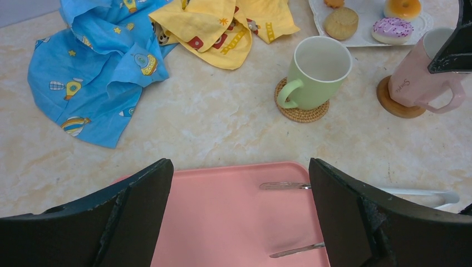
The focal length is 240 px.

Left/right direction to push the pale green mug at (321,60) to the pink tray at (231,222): left.
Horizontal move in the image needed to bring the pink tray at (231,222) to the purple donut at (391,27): right.
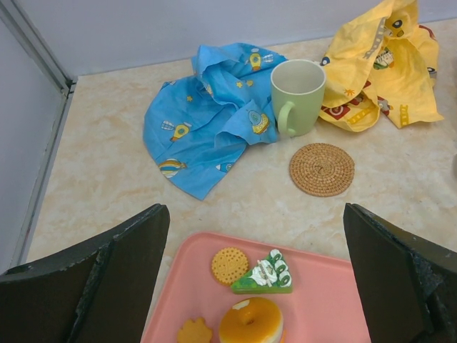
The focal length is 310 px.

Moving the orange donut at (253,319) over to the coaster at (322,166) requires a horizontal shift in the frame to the right.
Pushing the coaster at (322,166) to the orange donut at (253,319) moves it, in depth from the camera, closer
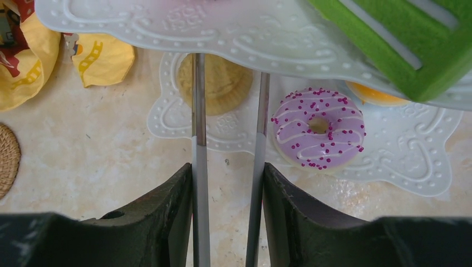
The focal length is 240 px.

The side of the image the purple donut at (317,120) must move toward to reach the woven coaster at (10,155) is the left.
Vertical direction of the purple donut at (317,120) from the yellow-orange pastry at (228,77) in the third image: down
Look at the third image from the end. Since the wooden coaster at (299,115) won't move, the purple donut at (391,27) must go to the left in the image to meet it.
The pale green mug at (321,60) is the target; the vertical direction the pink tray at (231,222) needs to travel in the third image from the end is up.
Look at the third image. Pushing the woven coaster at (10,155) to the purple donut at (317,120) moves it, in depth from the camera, closer
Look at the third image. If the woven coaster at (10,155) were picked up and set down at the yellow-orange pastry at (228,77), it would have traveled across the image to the right.
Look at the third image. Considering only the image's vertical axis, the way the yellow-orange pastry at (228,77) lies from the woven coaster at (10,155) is up.
